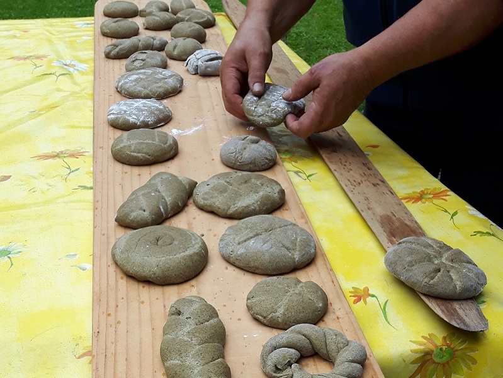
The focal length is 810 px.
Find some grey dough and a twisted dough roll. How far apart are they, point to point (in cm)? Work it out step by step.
Grey dough: at (434, 268), depth: about 87.5 cm
Twisted dough roll: at (134, 46), depth: about 140.5 cm
Offset across the image: about 52.4 cm
Depth offset = 140.5 - 87.5 = 53.0 cm
Total distance = sqrt(offset across the image^2 + depth offset^2) = sqrt(52.4^2 + 53.0^2) = 74.5 cm
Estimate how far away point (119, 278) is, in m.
0.894
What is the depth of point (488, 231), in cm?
97.2
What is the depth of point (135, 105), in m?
1.175
